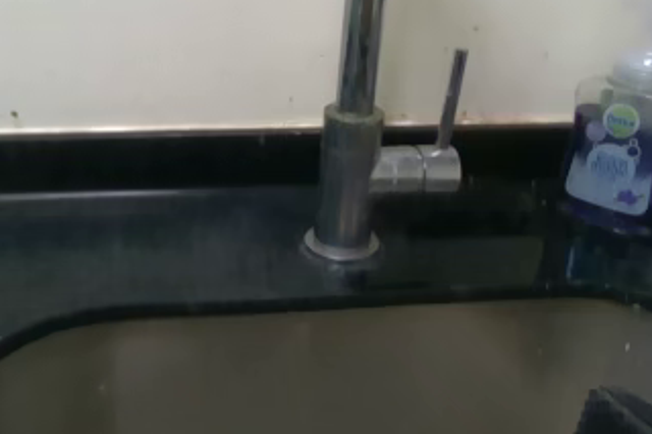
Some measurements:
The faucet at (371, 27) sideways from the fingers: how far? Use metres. 0.063m to the right
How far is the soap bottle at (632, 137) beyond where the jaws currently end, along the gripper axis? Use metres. ~0.344m
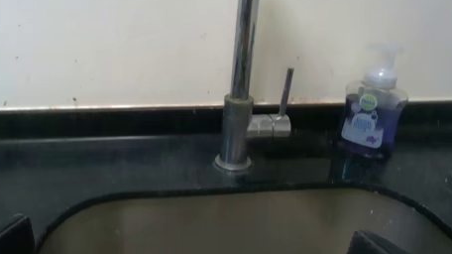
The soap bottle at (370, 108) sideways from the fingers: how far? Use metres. 0.248m to the right
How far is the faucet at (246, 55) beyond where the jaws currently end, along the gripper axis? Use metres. ~0.307m
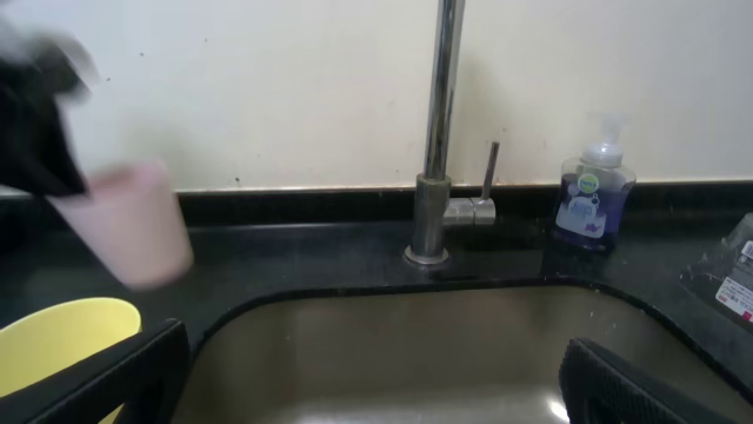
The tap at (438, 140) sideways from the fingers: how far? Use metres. 0.057m to the right
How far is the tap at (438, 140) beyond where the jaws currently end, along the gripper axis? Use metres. ~0.304m
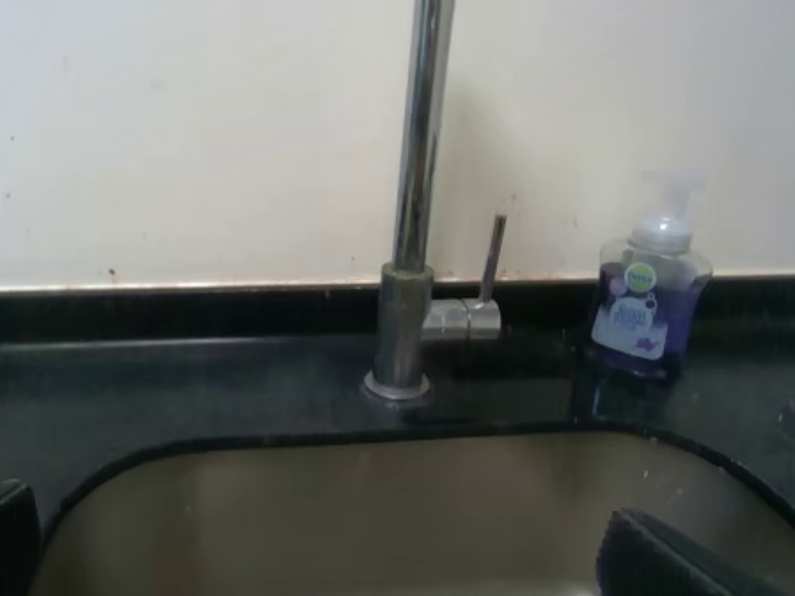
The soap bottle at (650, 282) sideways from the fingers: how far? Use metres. 0.253m to the right
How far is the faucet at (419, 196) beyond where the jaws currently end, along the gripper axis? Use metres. ~0.306m
